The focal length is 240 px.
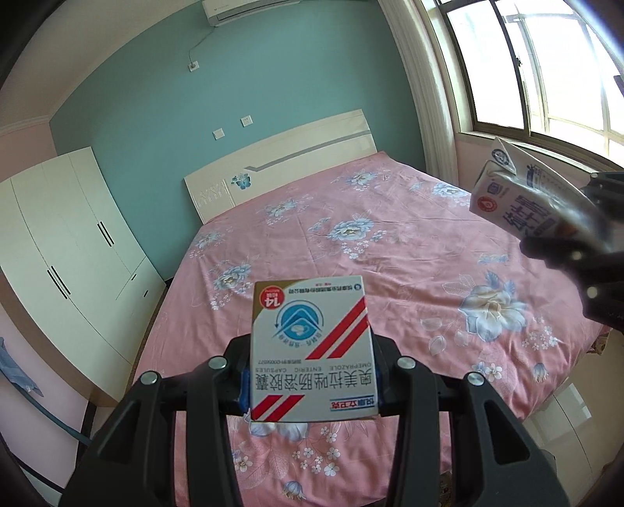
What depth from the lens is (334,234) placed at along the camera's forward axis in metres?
1.116

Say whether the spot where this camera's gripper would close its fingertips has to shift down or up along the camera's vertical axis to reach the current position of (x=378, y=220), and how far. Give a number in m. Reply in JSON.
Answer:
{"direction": "up", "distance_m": 0.216}

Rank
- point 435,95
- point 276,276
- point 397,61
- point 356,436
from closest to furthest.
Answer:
point 356,436 → point 276,276 → point 435,95 → point 397,61

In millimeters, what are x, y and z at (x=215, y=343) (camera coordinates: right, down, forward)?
(-348, 298, 753)

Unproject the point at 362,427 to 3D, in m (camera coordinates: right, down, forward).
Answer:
(0.100, 0.356, 0.406)

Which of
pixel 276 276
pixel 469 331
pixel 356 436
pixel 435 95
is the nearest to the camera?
pixel 356 436

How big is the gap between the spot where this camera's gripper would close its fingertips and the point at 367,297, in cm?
63.2

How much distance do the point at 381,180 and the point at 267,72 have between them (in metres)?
1.404

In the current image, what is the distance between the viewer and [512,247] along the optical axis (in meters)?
0.629

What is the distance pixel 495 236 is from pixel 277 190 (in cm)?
171.1

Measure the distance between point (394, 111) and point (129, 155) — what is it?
8.690 feet

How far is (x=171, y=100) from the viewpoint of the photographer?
152.3cm

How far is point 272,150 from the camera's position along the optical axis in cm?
191.8

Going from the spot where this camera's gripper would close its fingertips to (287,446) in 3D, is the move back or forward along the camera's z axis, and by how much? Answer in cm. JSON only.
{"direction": "forward", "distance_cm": 28.1}

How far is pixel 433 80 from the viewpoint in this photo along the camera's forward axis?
1.334 metres

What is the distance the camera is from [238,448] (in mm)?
420

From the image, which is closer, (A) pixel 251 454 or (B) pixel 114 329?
(A) pixel 251 454

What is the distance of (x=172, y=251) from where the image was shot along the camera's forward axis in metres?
2.272

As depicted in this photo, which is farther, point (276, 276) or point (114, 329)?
point (114, 329)

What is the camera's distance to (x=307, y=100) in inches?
70.18

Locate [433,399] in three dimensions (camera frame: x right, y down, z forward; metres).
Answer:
(0.037, 0.043, 0.057)

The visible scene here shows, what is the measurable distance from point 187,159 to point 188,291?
1.407 m

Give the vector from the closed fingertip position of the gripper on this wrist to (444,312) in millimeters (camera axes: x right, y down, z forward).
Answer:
(350, 111, 437)

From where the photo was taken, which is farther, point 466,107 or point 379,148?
point 379,148

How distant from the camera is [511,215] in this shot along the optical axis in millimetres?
107

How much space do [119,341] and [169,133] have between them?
6.224 feet

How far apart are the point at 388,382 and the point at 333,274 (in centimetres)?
79.8
